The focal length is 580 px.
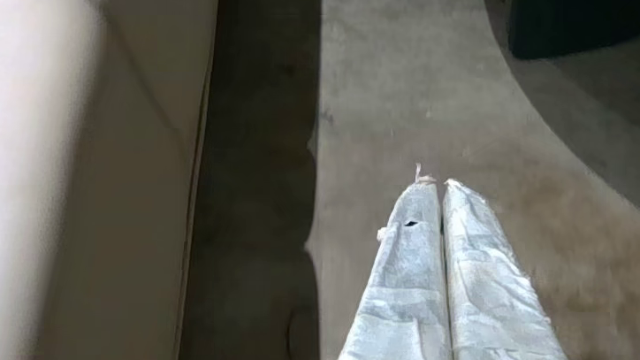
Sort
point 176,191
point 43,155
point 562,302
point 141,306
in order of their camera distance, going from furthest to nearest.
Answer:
point 562,302 > point 176,191 > point 141,306 > point 43,155

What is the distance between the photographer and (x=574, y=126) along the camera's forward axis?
0.81 m

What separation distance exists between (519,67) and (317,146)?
0.34 m

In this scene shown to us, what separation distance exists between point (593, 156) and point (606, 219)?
101mm

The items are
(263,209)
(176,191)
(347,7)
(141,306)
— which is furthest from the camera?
(347,7)

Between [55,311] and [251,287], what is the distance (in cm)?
42.5

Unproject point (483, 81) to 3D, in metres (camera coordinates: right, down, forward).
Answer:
(0.248, -0.148, 0.863)

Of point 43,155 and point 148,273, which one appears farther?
point 148,273

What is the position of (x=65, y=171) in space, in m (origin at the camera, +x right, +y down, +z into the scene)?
(-0.141, -0.004, 0.339)

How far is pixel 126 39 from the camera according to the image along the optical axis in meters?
0.46

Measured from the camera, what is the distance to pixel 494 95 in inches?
33.42

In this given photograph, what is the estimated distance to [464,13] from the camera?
934mm

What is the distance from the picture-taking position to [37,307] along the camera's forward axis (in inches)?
11.60

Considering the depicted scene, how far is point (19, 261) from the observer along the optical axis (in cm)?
29.9

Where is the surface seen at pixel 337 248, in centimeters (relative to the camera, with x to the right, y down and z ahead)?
(2.3, 9.0, 74.7)

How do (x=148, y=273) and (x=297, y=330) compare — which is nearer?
(x=148, y=273)

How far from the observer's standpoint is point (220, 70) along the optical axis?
90.5 centimetres

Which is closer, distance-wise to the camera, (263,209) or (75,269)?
(75,269)

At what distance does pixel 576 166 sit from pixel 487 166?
0.417 feet

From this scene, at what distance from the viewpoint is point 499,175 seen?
779mm

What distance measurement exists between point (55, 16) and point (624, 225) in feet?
2.25

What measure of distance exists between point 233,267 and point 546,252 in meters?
0.41

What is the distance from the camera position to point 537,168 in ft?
2.56
